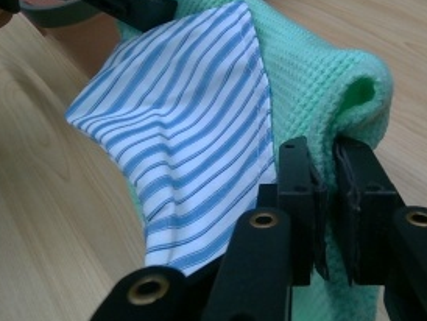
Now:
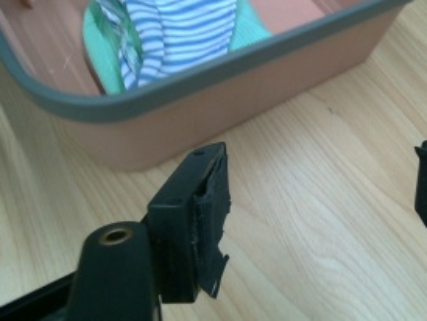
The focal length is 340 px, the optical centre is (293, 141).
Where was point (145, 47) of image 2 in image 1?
hidden
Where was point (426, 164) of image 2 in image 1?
on the gripper
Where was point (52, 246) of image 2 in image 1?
[78, 132]
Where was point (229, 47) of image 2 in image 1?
out of view
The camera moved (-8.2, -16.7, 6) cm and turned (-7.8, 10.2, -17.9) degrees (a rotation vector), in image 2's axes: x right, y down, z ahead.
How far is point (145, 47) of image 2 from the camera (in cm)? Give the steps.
In image 1: hidden, so can't triangulate
Depth by eye: about 22.1 cm
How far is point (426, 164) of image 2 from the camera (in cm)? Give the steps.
In image 1: it moves with the camera, so can't triangulate
Depth by eye: about 9.3 cm
